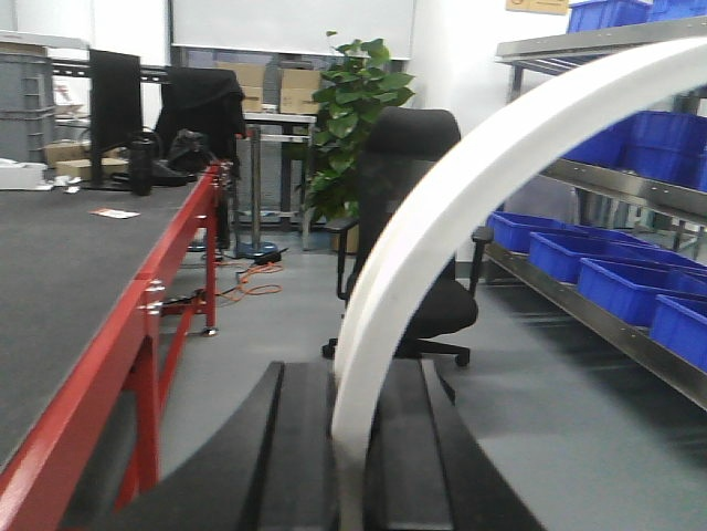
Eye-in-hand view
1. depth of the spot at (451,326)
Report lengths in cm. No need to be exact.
199 centimeters
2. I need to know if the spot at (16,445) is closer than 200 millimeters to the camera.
no
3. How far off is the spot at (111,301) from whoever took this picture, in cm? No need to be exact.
100 centimeters
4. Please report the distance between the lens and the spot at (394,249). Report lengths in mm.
89 millimeters
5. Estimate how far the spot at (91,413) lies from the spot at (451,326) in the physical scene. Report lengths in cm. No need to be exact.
147 centimeters
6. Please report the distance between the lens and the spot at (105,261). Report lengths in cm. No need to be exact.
119 centimeters
